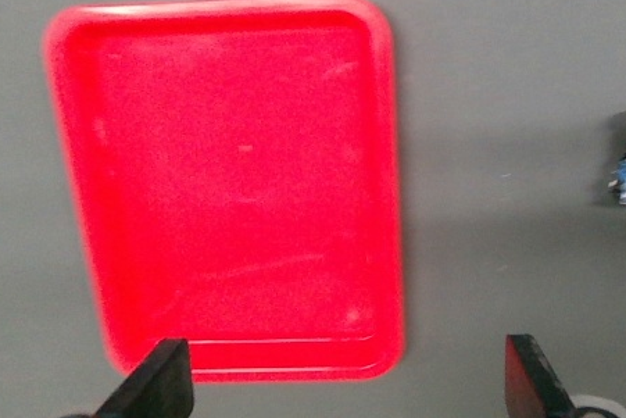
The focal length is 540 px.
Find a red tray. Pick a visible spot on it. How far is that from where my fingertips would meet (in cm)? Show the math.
Where the fingertips would meet: pixel (350, 371), depth ~ 16.4 cm
Red tray: pixel (228, 127), depth ~ 44.8 cm
Forward = object depth - fingertip depth = 44.8 - 16.4 = 28.4 cm
Right of the fingertips ~ -12.0 cm
Down from the fingertips ~ -9.7 cm
Total distance = sqrt(forward**2 + right**2 + down**2) = sqrt(28.4**2 + (-12.0)**2 + (-9.7)**2) = 32.3 cm
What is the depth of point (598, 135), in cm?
44.5
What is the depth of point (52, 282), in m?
0.494
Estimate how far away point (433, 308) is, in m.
0.493
